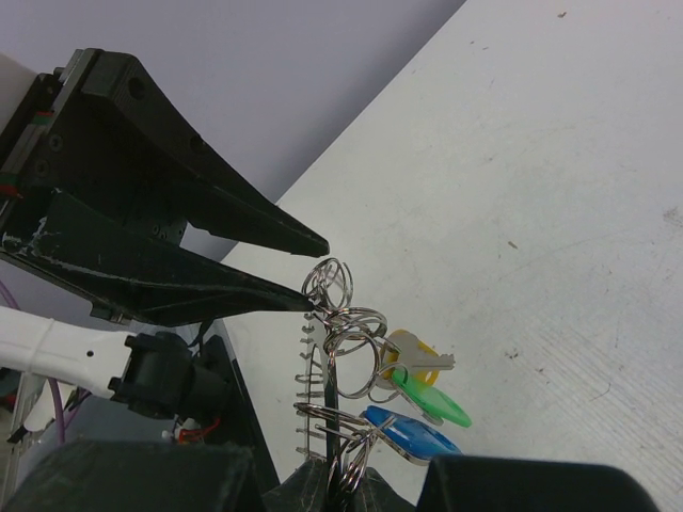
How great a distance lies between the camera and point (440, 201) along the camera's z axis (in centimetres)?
46.7

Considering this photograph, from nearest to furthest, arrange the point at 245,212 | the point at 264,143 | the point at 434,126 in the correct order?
the point at 245,212 < the point at 434,126 < the point at 264,143

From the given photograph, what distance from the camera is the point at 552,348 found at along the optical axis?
1.094 feet

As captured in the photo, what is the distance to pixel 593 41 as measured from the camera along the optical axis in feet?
1.398

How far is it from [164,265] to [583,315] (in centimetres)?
31.2

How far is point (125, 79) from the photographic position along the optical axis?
0.143 m

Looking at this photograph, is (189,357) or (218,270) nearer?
(218,270)

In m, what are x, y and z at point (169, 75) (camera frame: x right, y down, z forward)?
(-0.238, -0.251, 0.583)

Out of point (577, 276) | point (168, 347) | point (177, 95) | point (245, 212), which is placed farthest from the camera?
point (177, 95)

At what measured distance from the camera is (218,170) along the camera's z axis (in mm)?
179

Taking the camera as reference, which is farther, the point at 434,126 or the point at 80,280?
the point at 434,126

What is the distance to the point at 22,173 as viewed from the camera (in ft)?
0.408

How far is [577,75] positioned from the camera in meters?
0.421

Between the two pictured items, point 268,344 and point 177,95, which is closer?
point 268,344

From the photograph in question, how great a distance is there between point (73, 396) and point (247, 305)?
2.192 ft

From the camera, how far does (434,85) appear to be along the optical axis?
0.553 metres

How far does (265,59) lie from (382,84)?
0.203m

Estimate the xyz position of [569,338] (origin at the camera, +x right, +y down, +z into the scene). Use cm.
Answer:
(18.1, 6.6, 32.9)

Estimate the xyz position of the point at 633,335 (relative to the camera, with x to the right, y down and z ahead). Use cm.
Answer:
(21.4, 5.9, 30.2)

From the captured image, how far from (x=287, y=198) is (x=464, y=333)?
385mm

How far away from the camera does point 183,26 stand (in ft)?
1.850

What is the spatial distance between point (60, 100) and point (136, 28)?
19.62 inches

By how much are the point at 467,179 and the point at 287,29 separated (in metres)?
0.366
